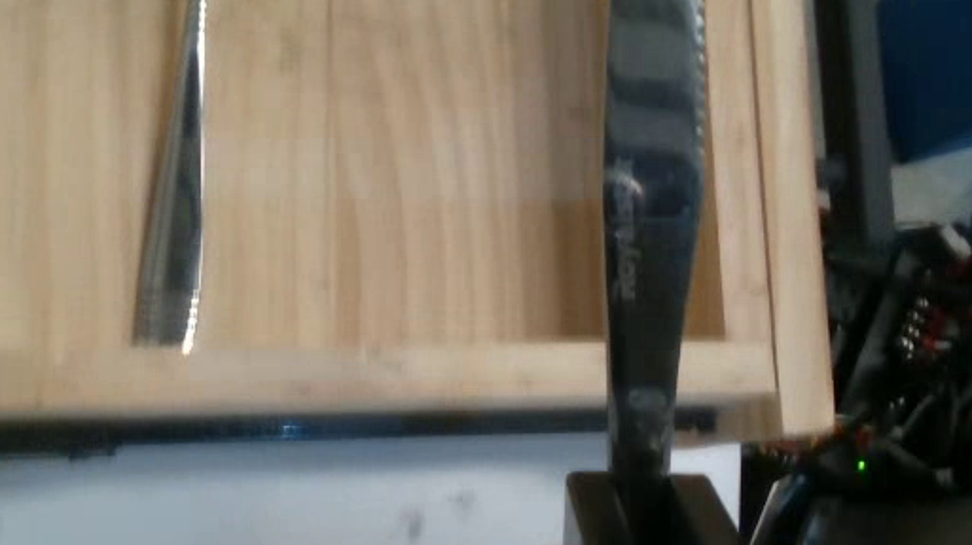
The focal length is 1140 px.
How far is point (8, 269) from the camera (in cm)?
38.5
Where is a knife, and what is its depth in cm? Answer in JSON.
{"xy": [656, 218], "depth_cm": 16.5}
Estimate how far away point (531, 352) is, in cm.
31.4
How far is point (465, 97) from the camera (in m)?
0.427
